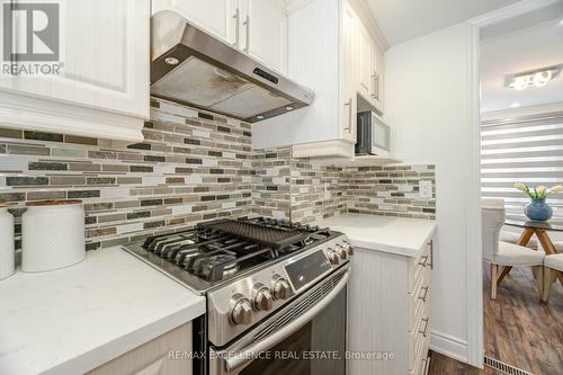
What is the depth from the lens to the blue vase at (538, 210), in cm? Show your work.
Edges: (523, 210), (552, 210)
Actual size across the line of sight ≈ 32.7 cm
Apparent size = 552 - 523 = 29 px
Focal length ≈ 240 px
Depth = focal length · actual size / apparent size = 240 · 32.7 / 29 = 270.6 cm
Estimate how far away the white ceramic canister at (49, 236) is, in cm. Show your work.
Edges: (52, 200), (52, 270)
Actual size across the line of sight ≈ 21.7 cm
Apparent size = 270 - 200 = 70 px
Depth = focal length · actual size / apparent size = 240 · 21.7 / 70 = 74.4 cm
